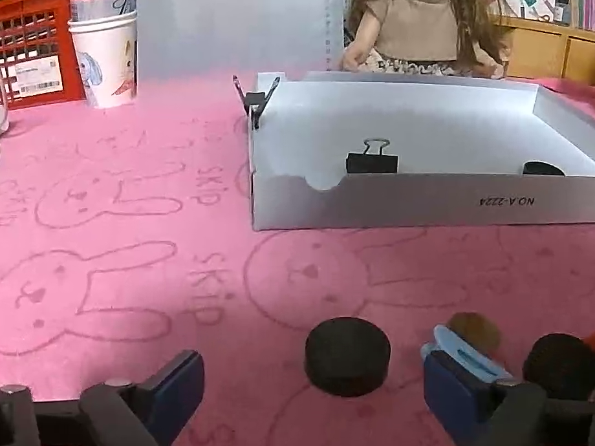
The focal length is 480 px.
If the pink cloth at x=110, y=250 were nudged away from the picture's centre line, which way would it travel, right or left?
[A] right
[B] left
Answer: B
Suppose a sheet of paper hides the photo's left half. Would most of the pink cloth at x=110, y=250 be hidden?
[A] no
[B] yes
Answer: B
